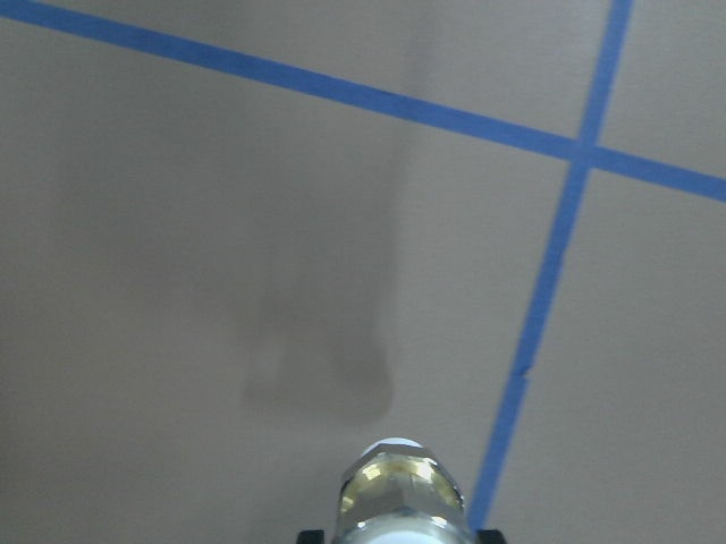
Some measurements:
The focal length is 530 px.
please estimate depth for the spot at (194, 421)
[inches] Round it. approx. 10 inches
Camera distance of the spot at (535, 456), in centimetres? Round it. approx. 25 centimetres
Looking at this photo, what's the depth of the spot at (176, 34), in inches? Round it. approx. 9 inches
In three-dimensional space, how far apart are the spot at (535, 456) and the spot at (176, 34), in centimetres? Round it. approx. 25 centimetres
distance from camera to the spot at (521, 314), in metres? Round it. approx. 0.24 metres
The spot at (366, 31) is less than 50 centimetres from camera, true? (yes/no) yes
